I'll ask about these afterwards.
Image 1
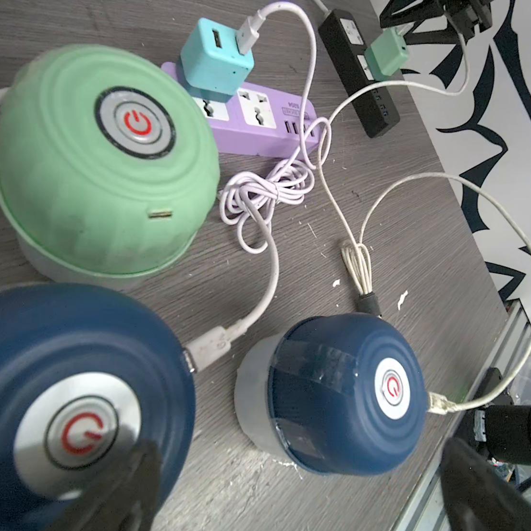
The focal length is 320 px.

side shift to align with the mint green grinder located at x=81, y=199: 2.9 in left.
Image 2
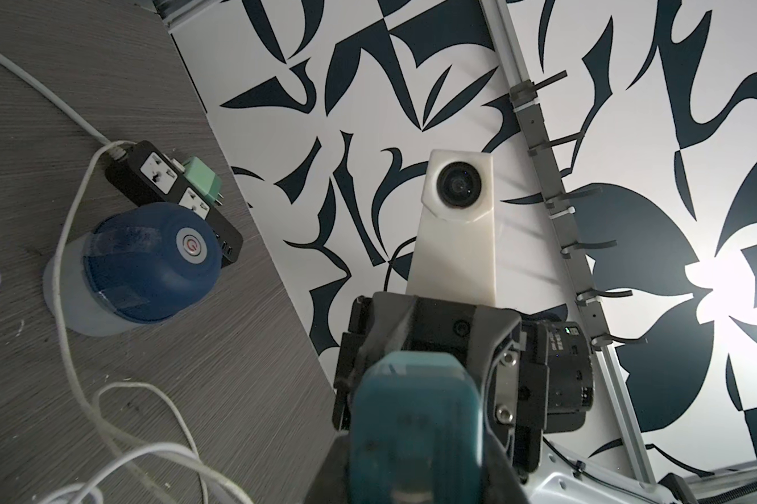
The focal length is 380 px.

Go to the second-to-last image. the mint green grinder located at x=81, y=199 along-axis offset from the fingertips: 2.0 in.
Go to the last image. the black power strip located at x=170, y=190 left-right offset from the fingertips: 10.3 in left.
